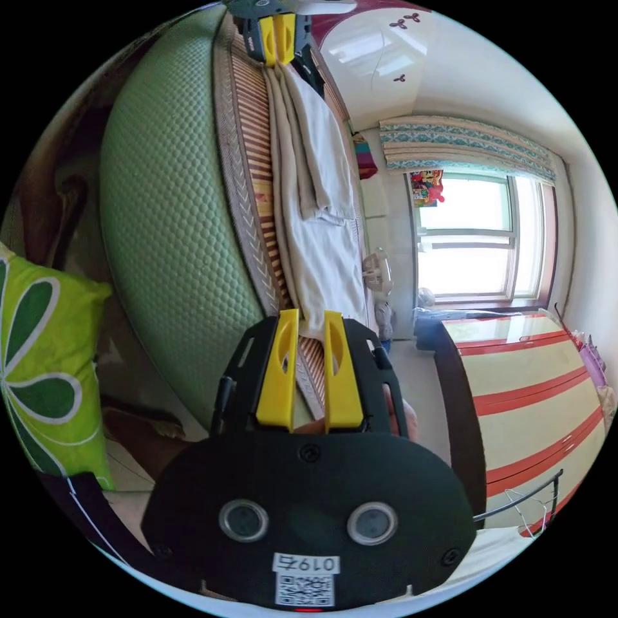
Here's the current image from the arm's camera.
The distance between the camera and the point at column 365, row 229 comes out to 199.7 cm.
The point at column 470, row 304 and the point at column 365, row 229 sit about 211.8 cm from each other.
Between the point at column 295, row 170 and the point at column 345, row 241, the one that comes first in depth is the point at column 295, row 170.
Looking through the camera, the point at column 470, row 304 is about 225.2 cm away.
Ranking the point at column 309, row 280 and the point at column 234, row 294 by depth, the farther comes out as the point at column 309, row 280.
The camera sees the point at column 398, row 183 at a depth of 179.3 cm.
